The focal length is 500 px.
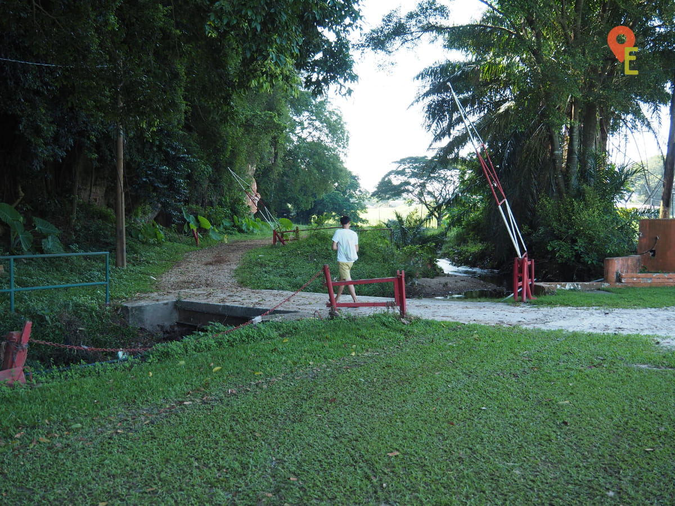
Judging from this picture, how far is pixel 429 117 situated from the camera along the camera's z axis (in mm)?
22188

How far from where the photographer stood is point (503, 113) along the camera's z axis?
17609 millimetres

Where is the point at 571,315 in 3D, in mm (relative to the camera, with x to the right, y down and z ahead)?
(4068, 1079, 8758)

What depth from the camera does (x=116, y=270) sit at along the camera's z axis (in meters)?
13.2

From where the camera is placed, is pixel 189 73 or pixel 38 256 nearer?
pixel 38 256

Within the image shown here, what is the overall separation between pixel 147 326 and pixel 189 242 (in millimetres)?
12661

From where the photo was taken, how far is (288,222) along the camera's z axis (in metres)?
27.2

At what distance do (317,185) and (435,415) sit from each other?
37737 mm

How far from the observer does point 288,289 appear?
12727 mm

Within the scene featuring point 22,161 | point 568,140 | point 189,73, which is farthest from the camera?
point 568,140

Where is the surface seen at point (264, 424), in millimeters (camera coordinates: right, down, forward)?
(-578, 1352, 3969)

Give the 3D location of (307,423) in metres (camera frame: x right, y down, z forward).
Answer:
(-0.23, 1.35, 3.99)

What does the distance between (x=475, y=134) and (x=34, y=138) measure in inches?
586

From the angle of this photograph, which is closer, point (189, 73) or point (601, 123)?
point (189, 73)

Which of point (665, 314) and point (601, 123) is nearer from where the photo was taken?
point (665, 314)

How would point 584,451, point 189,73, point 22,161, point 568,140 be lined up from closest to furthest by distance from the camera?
point 584,451, point 189,73, point 22,161, point 568,140

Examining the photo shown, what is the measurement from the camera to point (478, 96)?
19.4 m

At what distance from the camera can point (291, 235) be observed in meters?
25.9

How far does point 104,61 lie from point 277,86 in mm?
17701

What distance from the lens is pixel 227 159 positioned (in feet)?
76.1

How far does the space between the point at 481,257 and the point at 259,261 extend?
11388 millimetres

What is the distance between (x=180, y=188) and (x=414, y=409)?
59.5 ft

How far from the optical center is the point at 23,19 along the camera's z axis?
821 centimetres
